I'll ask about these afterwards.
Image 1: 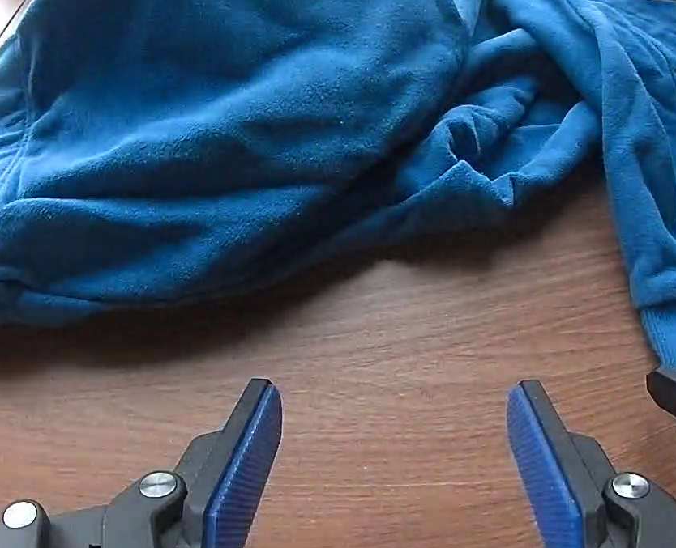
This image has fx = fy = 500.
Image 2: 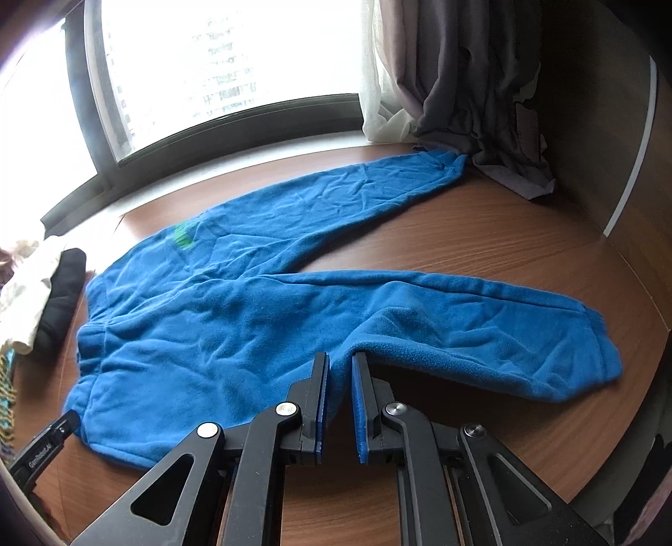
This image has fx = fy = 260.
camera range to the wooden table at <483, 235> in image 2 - 28.2 cm
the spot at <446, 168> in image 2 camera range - 38.7 cm
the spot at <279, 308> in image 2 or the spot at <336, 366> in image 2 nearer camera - the spot at <336, 366> in image 2
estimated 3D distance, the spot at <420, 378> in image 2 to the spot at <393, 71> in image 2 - 47.1 cm
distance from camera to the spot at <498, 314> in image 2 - 19.8 cm
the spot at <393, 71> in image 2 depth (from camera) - 32.3 cm
